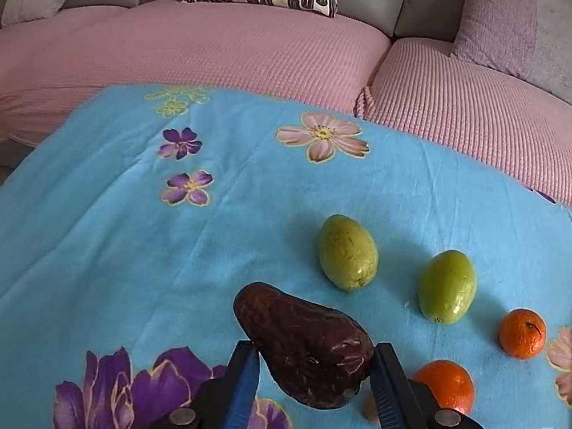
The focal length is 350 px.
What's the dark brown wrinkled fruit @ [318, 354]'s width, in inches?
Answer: 1.2 inches or so.
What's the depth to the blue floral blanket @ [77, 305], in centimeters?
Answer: It's about 18.6 centimeters away.
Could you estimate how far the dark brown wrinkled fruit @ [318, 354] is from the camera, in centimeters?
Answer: Close to 10.7 centimeters.
